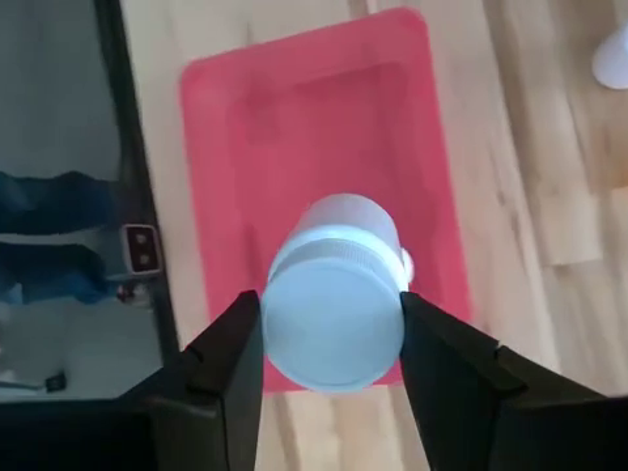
Prompt: In this image, which is closer: the spot at (x=546, y=113) or the white pill bottle seen at (x=335, y=308)? Answer in JSON.
Response: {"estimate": "white pill bottle seen at (x=335, y=308)"}

Prompt: Would you say the spot at (x=52, y=152) or the spot at (x=444, y=374) is farther from the camera? Answer in JSON.
Response: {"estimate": "spot at (x=52, y=152)"}

Prompt: Which one is farther, camera-wise: the spot at (x=221, y=42) or the spot at (x=565, y=425)? Answer in JSON.
Response: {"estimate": "spot at (x=221, y=42)"}

Prompt: How far does the spot at (x=192, y=257) lie from the point of view of this shot? Answer in inches. Answer in JSON.
Response: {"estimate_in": 15.4}

Prompt: How far away does the spot at (x=471, y=76) sit from the point where this was shot? Answer in inches. Answer in JSON.
Response: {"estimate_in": 13.6}

